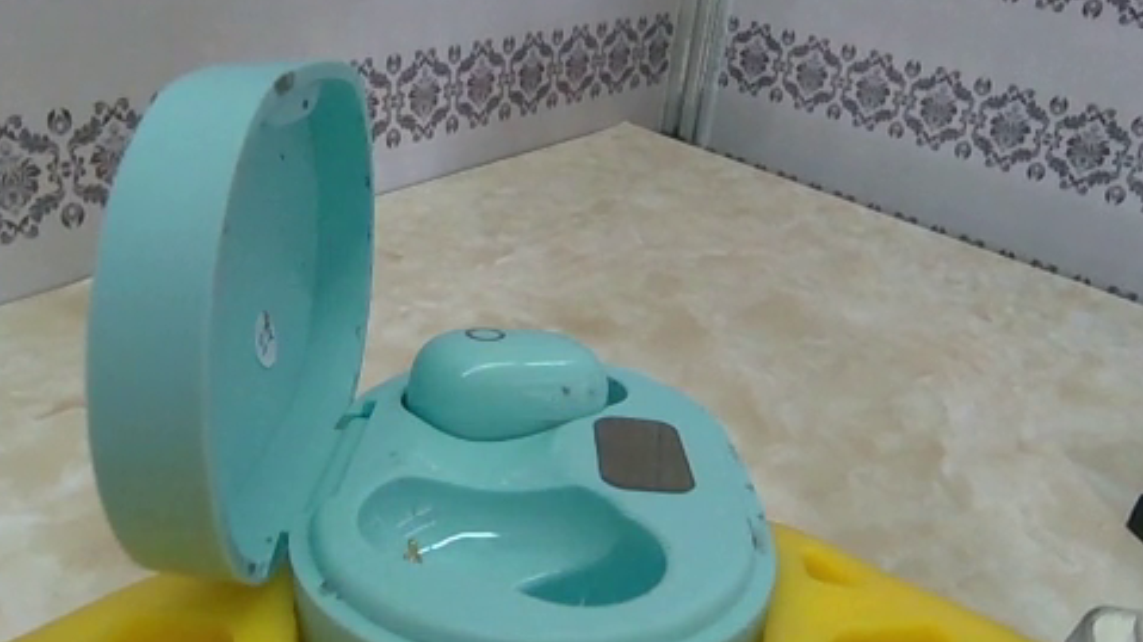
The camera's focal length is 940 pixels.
width of the seated earbud?
11 mm
What's the overall length of the seated earbud?
21 mm
Do you think the teal charging case or the lid is closer to the camera?
the lid
Distance from the seated earbud at pixel (480, 383) to the teal charging case at pixel (519, 533)?
17 mm
